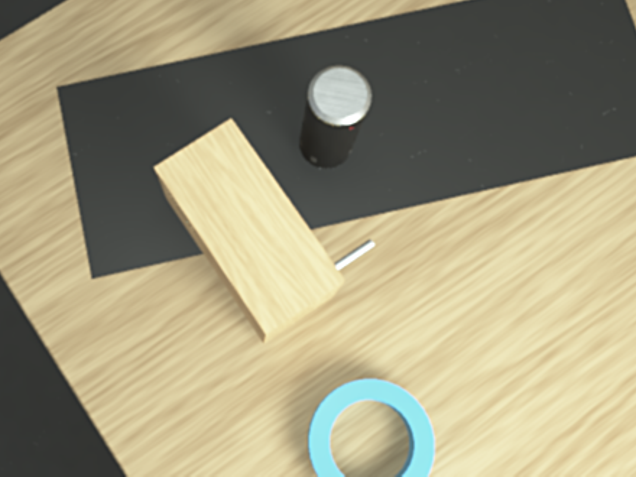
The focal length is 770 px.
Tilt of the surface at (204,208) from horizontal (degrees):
0
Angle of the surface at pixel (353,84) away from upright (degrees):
89
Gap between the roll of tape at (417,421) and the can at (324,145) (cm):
20.7
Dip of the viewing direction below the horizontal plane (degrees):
77
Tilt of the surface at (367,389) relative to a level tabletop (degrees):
0
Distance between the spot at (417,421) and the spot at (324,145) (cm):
26.1
